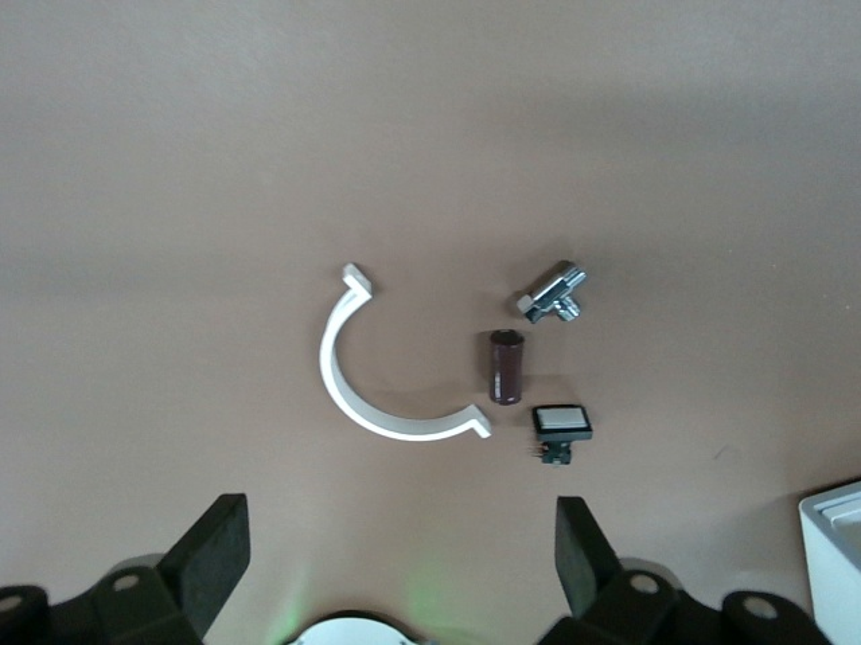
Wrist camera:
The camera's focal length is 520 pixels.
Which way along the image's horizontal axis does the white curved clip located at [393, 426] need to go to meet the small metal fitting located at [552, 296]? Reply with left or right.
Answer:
Right.
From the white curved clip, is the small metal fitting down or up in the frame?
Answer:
Up.
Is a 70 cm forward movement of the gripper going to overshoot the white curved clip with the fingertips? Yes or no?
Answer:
Yes.
